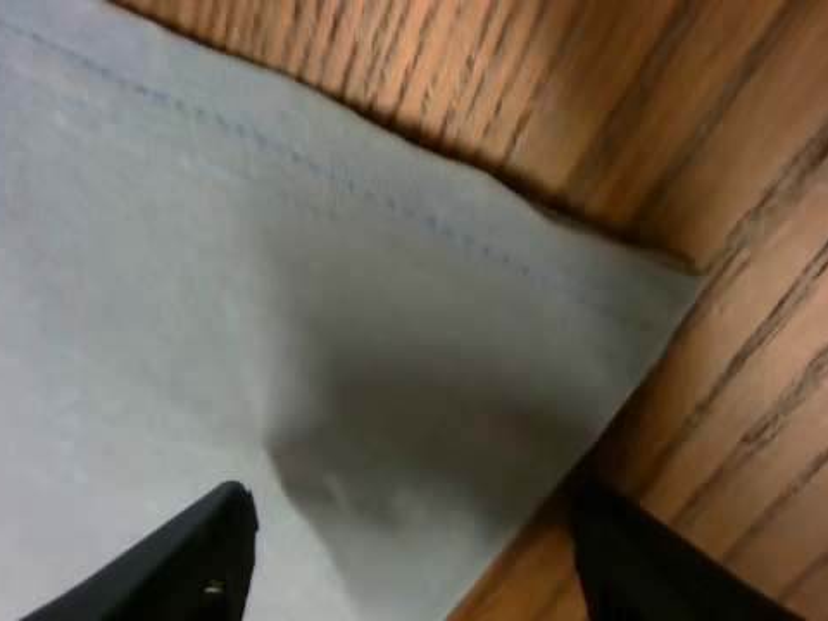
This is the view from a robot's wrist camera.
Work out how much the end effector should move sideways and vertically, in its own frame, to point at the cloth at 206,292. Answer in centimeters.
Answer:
Left by 3.5cm, up by 3.4cm
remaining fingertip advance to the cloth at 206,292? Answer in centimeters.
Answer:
Roughly 1.6cm
